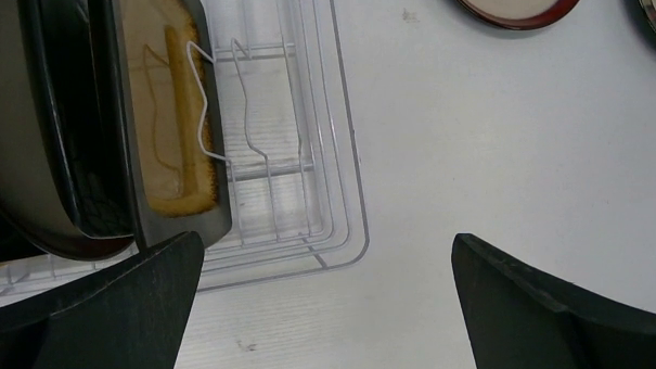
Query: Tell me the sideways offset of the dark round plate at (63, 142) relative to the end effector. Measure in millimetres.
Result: I'd say 104 millimetres to the left.
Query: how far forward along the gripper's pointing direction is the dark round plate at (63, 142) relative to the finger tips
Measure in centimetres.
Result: Roughly 3.7 centimetres.
